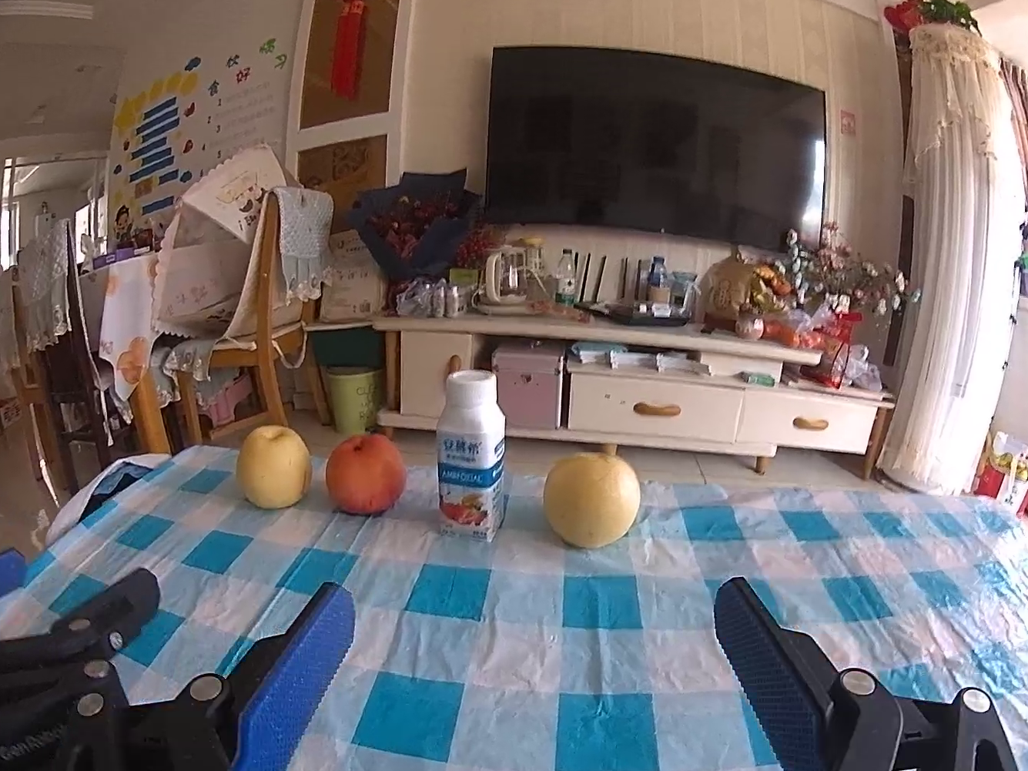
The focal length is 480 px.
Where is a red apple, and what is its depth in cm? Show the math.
Position in the image: (366, 473)
Edges: (366, 434), (366, 514)
Size in the image = 514 − 434 = 80 px
Real size ≈ 7.2 cm
Depth = focal length × real size / size in the image = 480 × 7.2 / 80 = 43.2 cm
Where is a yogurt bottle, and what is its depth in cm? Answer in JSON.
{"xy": [473, 421], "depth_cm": 35.3}
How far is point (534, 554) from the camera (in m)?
0.38
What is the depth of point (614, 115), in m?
1.28
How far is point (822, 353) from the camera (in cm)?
132.1
